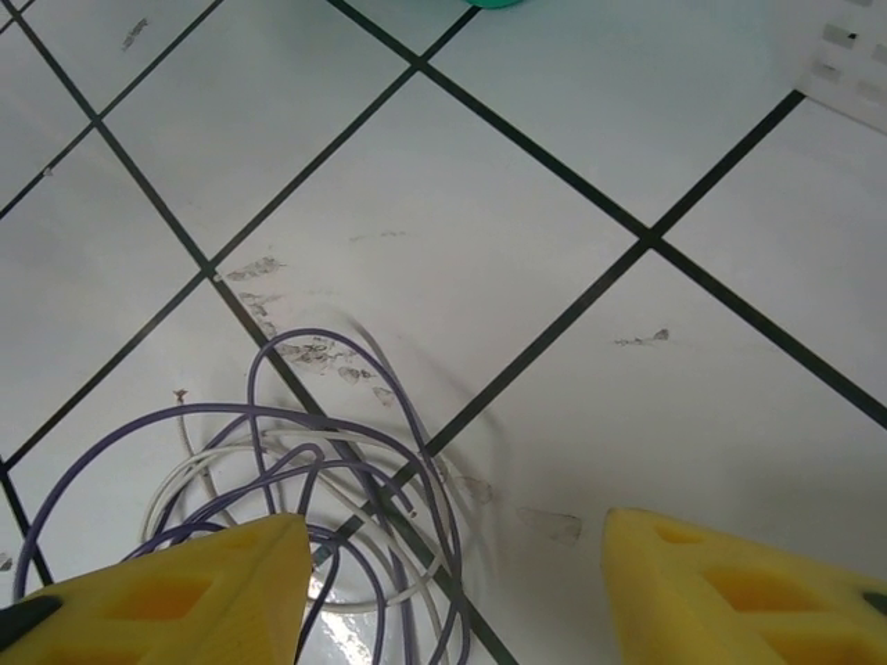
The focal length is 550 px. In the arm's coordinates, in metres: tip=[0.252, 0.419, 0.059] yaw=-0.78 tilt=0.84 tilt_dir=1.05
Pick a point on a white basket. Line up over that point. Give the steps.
White basket: pixel (833, 40)
Spot straight below the gripper: (506, 538)
Error right in the picture ~ 0.082 m
Error up in the picture ~ 0.099 m
Picture right, in the arm's axes = (cos(yaw), sin(yaw)) = (cos(-0.78), sin(-0.78)) = (0.711, -0.703)
Picture up, in the arm's axes = (-sin(yaw), cos(yaw)) = (0.703, 0.711)
Move = error right * picture right + error up * picture up = 0.082 * (0.711, -0.703) + 0.099 * (0.703, 0.711) = (0.128, 0.013) m
New position = tip + move = (0.252, 0.419) + (0.128, 0.013) = (0.380, 0.432) m
Distance to move = sqrt(0.128**2 + 0.013**2) = 0.129 m
Lined up already (within 0.02 m)? 0.129 >= 0.02, so no
